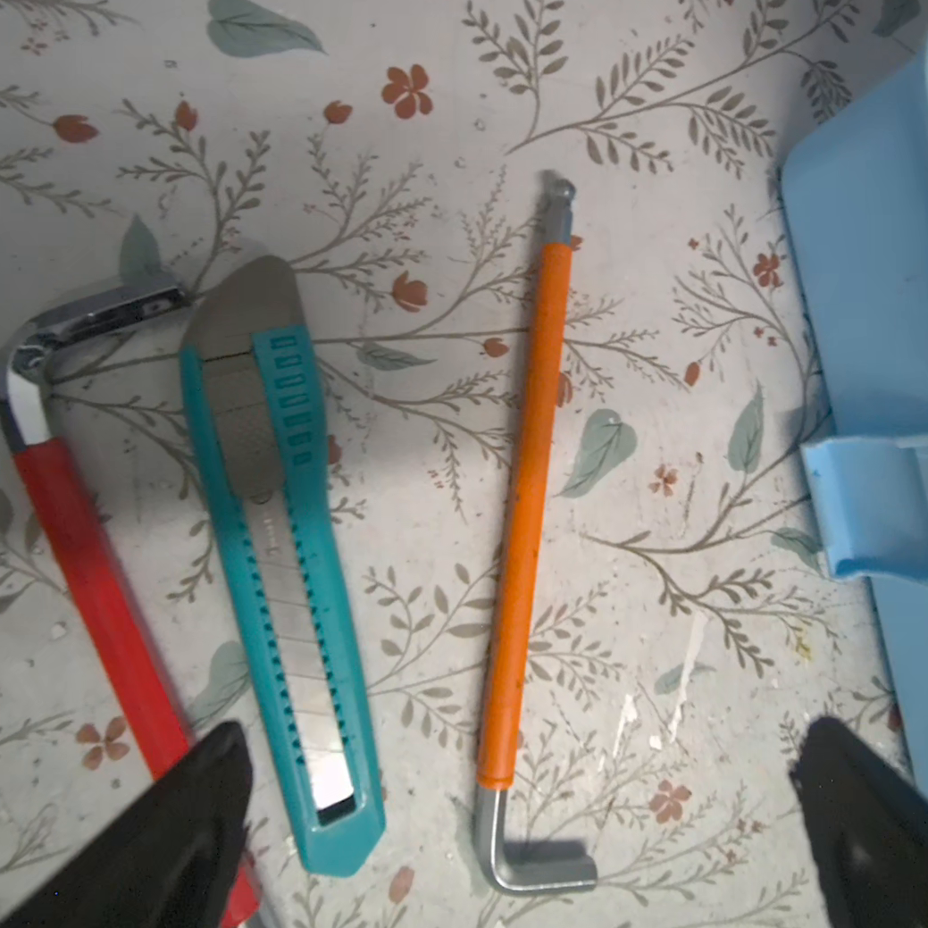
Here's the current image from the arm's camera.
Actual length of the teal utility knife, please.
156mm.
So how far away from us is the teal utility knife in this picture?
161mm.
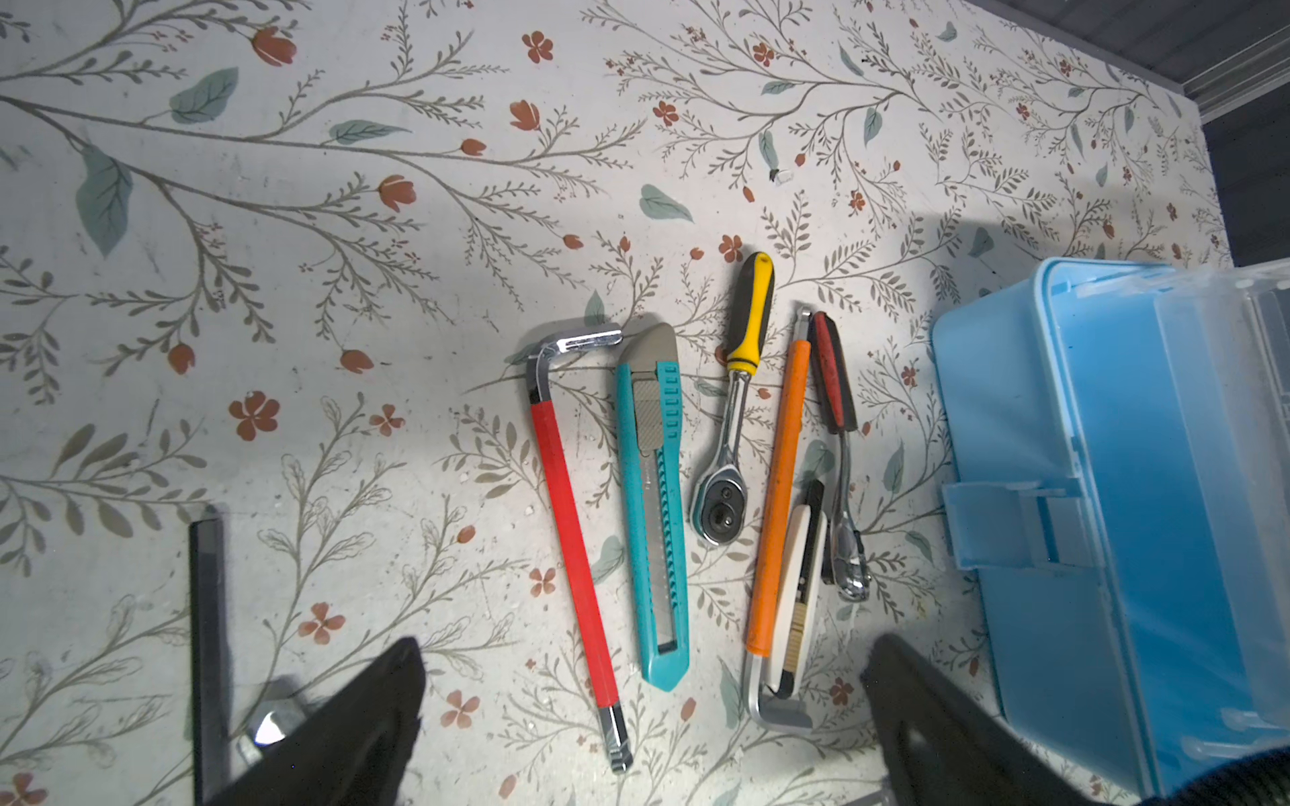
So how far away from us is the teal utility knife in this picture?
218mm.
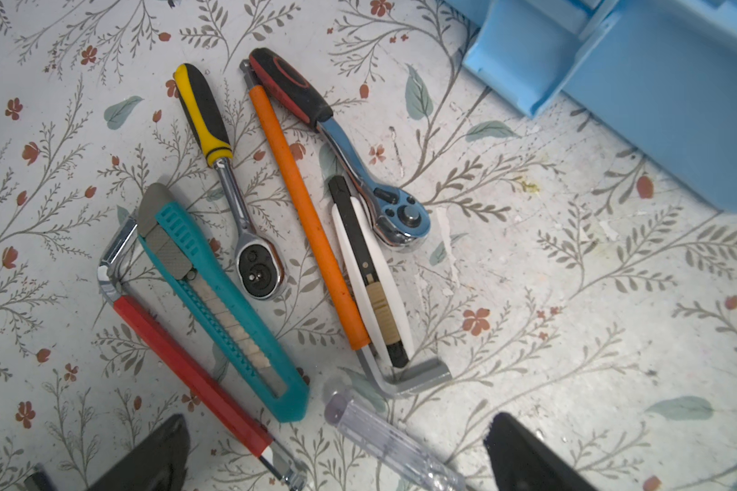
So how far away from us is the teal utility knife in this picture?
183mm.
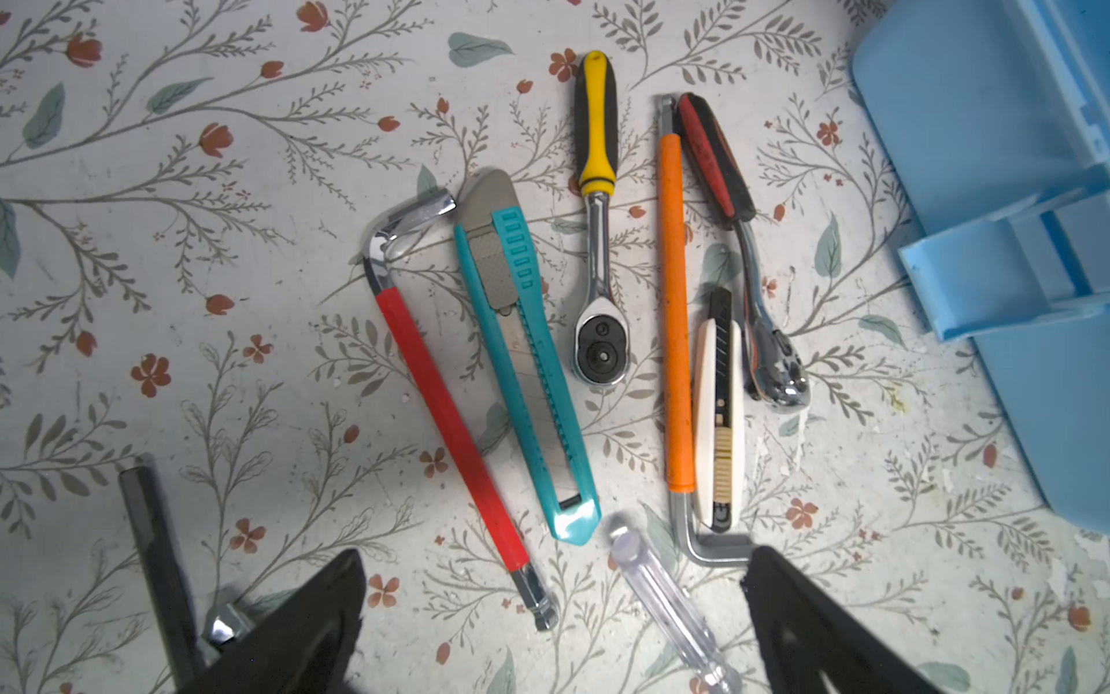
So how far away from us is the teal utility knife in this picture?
175mm.
